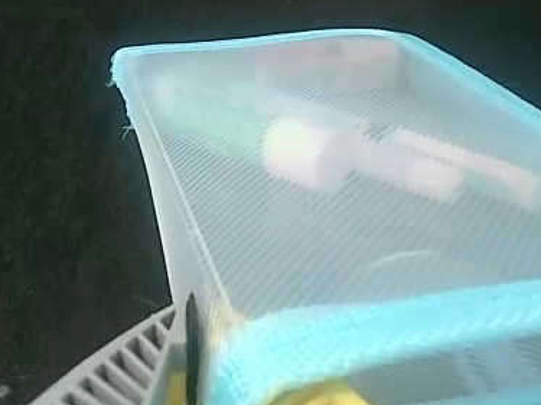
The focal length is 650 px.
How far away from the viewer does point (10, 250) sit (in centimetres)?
28.5

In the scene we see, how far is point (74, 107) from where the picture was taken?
1.001ft

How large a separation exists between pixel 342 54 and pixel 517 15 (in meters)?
0.09

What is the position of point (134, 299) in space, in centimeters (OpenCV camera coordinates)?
(-5.8, 4.1, 27.8)

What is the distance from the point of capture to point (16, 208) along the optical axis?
29.1 cm

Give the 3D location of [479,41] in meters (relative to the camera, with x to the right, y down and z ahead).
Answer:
(0.099, -0.076, 0.317)

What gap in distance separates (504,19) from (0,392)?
0.926ft

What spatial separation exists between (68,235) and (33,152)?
43 mm

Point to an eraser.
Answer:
[300, 152]

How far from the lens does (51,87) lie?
30.8 cm

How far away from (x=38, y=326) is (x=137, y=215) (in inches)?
2.48

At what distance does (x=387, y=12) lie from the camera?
1.051 ft

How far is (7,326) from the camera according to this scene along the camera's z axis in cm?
27.5

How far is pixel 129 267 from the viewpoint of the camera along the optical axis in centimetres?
28.3

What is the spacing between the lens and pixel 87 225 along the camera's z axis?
288mm
